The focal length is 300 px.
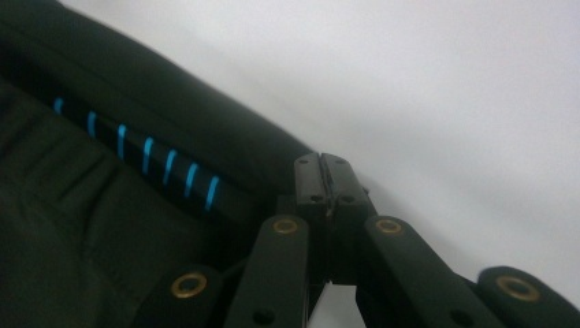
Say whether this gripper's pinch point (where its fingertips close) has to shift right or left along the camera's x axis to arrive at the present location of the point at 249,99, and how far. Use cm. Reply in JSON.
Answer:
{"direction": "left", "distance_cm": 2.7}

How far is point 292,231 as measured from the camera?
0.07 meters

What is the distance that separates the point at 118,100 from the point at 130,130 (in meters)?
0.02

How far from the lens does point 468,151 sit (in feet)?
0.40

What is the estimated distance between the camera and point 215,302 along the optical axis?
0.05m

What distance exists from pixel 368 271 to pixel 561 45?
0.508 feet

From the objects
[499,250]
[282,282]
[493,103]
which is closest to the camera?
[282,282]

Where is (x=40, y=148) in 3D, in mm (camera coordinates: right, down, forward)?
(-124, -8, 147)

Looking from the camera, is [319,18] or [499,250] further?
[319,18]

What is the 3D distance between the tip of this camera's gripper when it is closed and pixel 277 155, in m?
0.02

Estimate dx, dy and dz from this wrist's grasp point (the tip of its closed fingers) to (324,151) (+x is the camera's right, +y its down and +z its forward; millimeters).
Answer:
(6, -12, 13)

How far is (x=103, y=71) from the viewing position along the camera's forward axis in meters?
0.15

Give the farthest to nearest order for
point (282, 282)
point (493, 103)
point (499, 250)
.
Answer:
point (493, 103)
point (499, 250)
point (282, 282)

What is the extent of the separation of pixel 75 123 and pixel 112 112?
2.8 cm

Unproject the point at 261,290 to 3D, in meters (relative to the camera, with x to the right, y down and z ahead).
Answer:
(-0.005, 0.022, 0.053)

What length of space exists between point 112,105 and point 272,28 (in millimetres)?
88

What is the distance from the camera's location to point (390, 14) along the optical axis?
0.15 metres

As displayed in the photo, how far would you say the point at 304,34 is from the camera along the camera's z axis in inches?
5.74

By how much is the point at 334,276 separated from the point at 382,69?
9.9cm

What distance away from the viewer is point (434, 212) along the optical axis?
115 millimetres

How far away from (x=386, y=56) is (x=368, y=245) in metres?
0.10

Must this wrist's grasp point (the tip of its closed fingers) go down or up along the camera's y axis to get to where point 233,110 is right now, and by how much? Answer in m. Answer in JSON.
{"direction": "up", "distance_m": 0.029}

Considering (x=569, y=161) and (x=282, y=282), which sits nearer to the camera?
(x=282, y=282)

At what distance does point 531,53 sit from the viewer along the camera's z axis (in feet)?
0.46

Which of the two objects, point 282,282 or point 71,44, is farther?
point 71,44

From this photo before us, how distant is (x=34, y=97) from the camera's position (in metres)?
0.16

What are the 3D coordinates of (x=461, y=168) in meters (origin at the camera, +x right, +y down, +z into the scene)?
(0.070, 0.002, 0.120)
